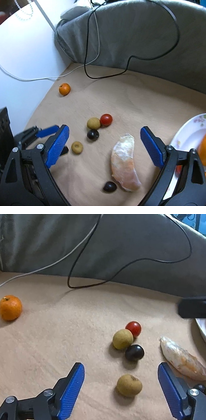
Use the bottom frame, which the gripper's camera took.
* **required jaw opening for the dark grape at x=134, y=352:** 25 millimeters
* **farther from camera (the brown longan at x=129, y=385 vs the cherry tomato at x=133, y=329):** The cherry tomato
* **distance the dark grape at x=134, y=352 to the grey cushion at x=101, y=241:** 225 millimeters
